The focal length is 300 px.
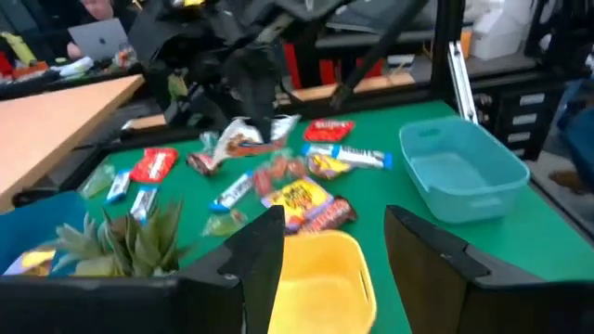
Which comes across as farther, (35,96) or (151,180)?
(35,96)

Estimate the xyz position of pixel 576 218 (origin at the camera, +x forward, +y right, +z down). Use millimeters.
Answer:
(328, 306, 53)

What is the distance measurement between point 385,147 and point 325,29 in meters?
0.56

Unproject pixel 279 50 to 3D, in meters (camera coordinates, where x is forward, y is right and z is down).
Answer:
(0.282, -0.019, -0.112)

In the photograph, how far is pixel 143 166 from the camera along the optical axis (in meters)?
0.56

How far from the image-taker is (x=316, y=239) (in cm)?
29.5

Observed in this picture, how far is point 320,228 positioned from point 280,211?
10.03 inches

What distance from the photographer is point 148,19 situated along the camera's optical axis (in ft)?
0.79

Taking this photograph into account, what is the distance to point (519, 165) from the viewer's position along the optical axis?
1.071 ft

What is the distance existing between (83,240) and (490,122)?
28.08 inches

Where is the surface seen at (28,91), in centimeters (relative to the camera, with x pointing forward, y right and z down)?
(161.8, -147.5, -42.9)

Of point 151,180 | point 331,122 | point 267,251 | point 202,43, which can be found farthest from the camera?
point 331,122

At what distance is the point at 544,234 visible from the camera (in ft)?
1.05

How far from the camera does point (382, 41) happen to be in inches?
21.26

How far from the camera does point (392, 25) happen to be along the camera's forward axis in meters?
0.53

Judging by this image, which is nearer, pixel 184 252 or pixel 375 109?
pixel 184 252

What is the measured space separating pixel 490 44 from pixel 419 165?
3069mm

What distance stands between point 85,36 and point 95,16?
0.20 metres

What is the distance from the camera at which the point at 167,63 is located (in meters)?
0.27

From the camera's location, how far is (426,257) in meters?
0.08

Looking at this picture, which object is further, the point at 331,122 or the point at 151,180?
the point at 331,122

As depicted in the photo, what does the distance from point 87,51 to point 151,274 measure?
2191 millimetres

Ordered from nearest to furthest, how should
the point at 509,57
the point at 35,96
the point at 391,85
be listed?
the point at 391,85 < the point at 35,96 < the point at 509,57
